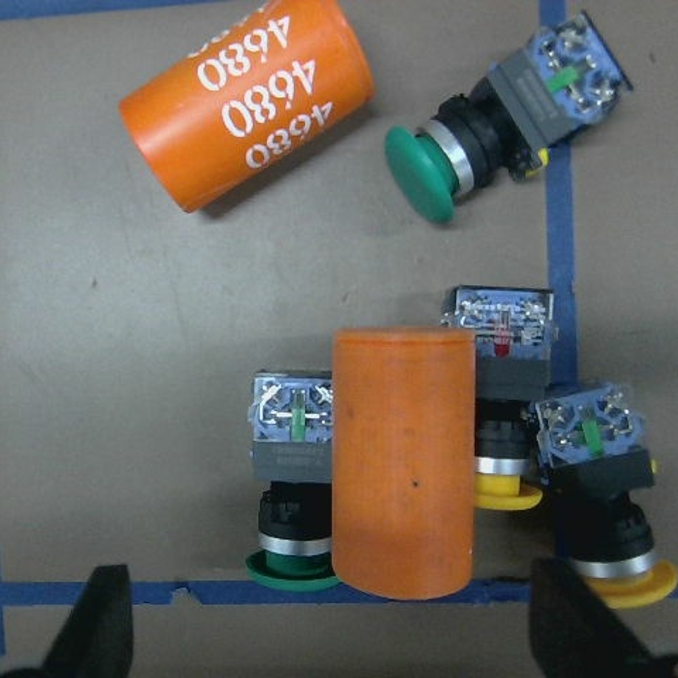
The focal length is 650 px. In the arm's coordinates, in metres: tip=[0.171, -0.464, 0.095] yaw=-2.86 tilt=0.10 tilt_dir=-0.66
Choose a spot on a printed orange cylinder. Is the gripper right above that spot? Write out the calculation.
Printed orange cylinder: pixel (280, 76)
Going straight down, the gripper lands at: (323, 494)
Gap right in the picture ≈ -0.011 m
Gap up in the picture ≈ 0.142 m
Picture right, in the arm's axes = (cos(yaw), sin(yaw)) = (cos(-2.86), sin(-2.86)) = (-0.961, -0.278)
Picture up, in the arm's axes = (-sin(yaw), cos(yaw)) = (0.278, -0.961)
Move = gap right × picture right + gap up × picture up = -0.011 × (-0.961, -0.278) + 0.142 × (0.278, -0.961) = (0.050, -0.133) m
Target = tip + move = (0.171, -0.464) + (0.050, -0.133) = (0.221, -0.597) m
Length of the move = √(0.050² + (-0.133)²) = 0.142 m
Lined up (within 0.02 m)? 0.142 ≥ 0.02, so no
